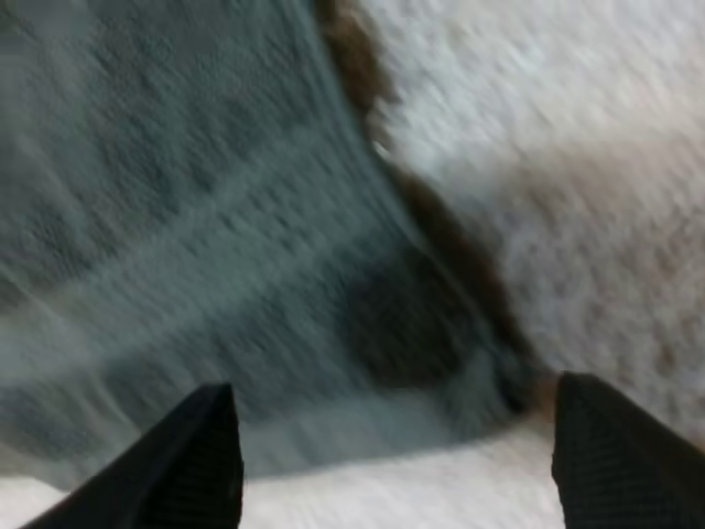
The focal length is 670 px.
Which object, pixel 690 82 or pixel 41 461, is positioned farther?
pixel 41 461

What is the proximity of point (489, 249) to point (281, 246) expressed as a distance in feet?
0.174

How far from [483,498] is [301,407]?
5.2cm

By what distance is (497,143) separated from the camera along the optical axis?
124 millimetres

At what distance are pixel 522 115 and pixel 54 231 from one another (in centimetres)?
16.0

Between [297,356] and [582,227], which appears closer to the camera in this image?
[582,227]

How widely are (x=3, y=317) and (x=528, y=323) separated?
0.211m

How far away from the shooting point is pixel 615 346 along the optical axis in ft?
0.409

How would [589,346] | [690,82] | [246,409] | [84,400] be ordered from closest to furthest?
[690,82]
[589,346]
[246,409]
[84,400]

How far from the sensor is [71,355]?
0.239 meters

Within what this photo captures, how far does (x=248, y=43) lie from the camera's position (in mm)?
147

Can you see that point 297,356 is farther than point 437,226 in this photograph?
Yes

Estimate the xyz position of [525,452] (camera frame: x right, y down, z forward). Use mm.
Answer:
(35, 38, 144)

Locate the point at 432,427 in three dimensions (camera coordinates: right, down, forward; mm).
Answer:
(17, 35, 156)

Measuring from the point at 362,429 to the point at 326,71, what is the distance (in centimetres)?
8.6

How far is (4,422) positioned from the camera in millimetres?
291

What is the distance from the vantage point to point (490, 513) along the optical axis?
6.12 inches

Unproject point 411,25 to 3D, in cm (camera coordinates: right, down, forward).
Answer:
(1.0, -4.7, 12.6)

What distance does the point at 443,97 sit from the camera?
0.128 m

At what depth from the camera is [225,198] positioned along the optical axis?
0.167 metres

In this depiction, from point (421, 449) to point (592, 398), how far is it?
0.218 feet

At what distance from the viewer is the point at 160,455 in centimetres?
9.0

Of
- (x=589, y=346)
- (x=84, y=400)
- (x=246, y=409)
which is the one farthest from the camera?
(x=84, y=400)
